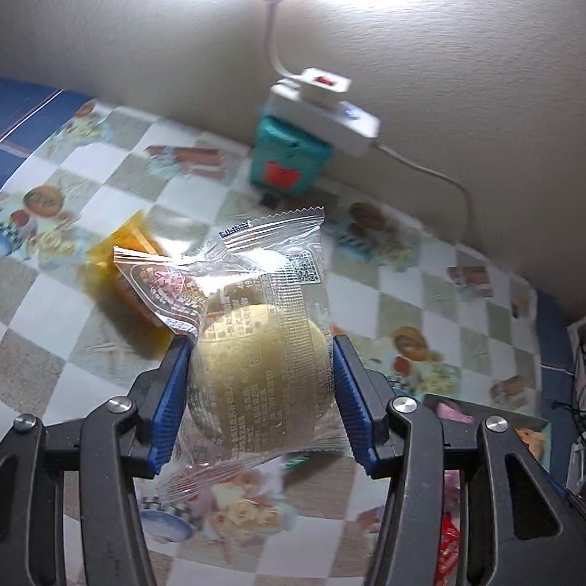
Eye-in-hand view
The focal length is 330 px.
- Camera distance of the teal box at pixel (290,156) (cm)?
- About 33.2 cm.
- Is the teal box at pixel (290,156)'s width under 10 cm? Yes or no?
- Yes.
